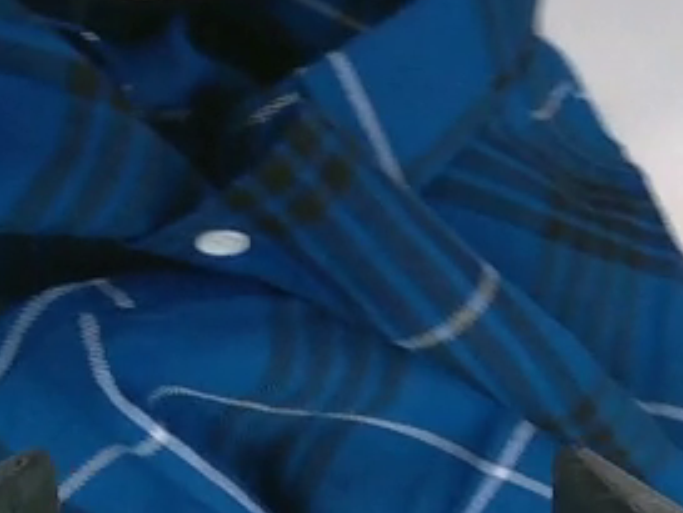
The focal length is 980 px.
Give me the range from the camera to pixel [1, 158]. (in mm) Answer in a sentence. The depth is 212 millimeters.
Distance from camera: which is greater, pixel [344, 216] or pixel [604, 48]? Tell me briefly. Pixel [604, 48], I'd say.
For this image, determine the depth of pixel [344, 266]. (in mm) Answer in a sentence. The camera is 220 millimeters from pixel [344, 266].
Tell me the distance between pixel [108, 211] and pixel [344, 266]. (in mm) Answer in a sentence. That's roughly 53 millimeters.
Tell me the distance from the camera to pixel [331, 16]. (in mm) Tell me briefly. Somewhere near 314 millimeters.
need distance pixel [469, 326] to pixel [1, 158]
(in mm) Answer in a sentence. It's about 112 millimeters.
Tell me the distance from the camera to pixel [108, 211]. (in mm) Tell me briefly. About 216 millimeters.
